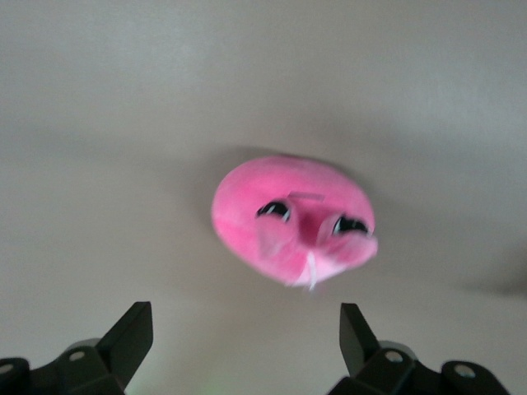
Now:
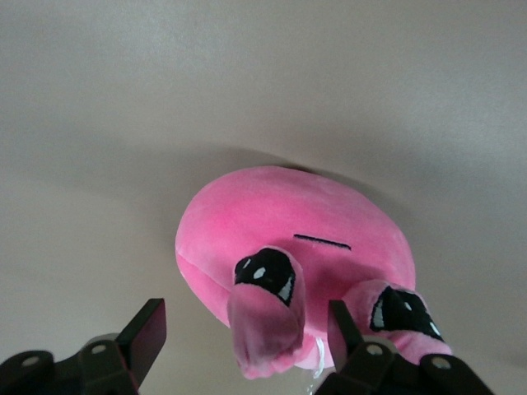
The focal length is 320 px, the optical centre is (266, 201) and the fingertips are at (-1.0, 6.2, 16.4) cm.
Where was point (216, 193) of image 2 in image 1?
[237, 175]
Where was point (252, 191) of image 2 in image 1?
[261, 171]
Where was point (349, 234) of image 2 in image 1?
[322, 191]
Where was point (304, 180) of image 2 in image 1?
[294, 161]
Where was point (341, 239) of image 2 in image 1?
[317, 194]
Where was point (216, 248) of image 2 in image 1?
[242, 207]
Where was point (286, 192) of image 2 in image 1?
[283, 170]
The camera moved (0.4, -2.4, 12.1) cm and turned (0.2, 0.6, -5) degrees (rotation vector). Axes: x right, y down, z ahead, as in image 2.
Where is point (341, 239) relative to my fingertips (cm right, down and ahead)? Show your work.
In image 1: (317, 194)
Lens distortion: small
Corrected for the turn = (317, 194) rotated by (-0.2, -0.6, 5) degrees = (314, 199)
Parallax in y = 199 - 239 = -40 px
Pixels from centre = 199 - 201 = -2 px
Depth = (focal length × move down - pixels from centre × move ahead) / parallax = (320 × (-2.4) - (-2) × 12.1) / (-40) = (-768 - (-24.2)) / (-40) = -743.8 / (-40) = 18.6 cm
Right of the camera = (x - centre x) × depth / focal length = (341 - 266) × 18.6 / 320 = 4.4 cm
Down from the camera = (y - centre y) × depth / focal length = (239 - 201) × 18.6 / 320 = 2.2 cm
Offset = (right, down, depth) - fingertips = (4.4, 2.2, 18.6) - (-1.0, 6.2, 16.4) = (5.4, -4.0, 2.2) cm
Is that point where the fingertips would close? no
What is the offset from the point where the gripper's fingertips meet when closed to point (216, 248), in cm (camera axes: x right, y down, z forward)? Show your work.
In image 1: (242, 207)
Lens distortion: small
Corrected for the turn = (242, 207) rotated by (-0.2, -0.6, 5) degrees = (238, 206)
Parallax in y = 206 - 248 = -42 px
Pixels from centre = 206 - 201 = 5 px
Depth = (focal length × move down - pixels from centre × move ahead) / parallax = (320 × (-2.4) - 5 × 12.1) / (-42) = (-768 - 60.5) / (-42) = -828.5 / (-42) = 19.7 cm
Right of the camera = (x - centre x) × depth / focal length = (216 - 266) × 19.7 / 320 = -3.1 cm
Down from the camera = (y - centre y) × depth / focal length = (248 - 201) × 19.7 / 320 = 2.9 cm
Offset = (right, down, depth) - fingertips = (-3.1, 2.9, 19.7) - (-1.0, 6.2, 16.4) = (-2.1, -3.3, 3.3) cm
Is that point where the fingertips would close? no
